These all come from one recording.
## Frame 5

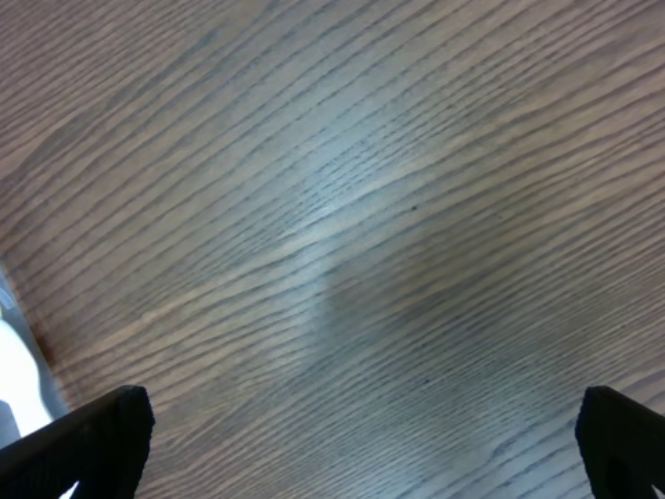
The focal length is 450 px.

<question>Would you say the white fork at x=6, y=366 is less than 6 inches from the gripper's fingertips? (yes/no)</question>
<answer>No</answer>
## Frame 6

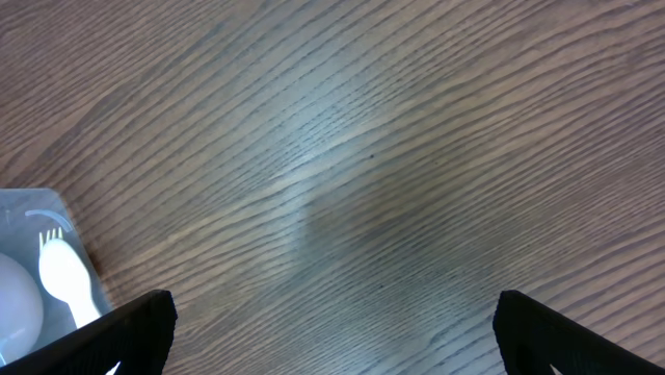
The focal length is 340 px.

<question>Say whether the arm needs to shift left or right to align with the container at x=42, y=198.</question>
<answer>Left</answer>
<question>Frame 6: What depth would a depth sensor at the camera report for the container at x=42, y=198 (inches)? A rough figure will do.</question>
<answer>Approximately 11 inches</answer>
